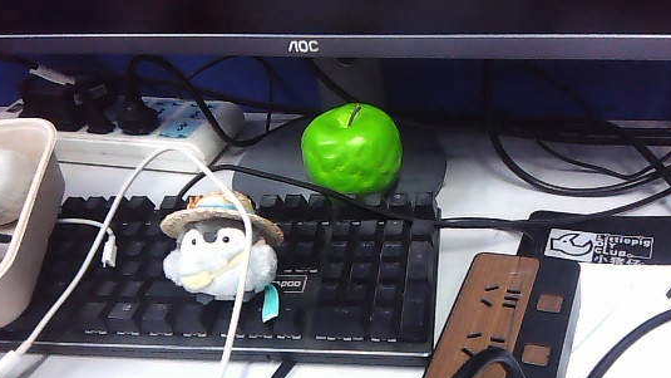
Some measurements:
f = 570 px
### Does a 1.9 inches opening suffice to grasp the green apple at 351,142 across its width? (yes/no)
no

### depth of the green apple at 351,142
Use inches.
17.0

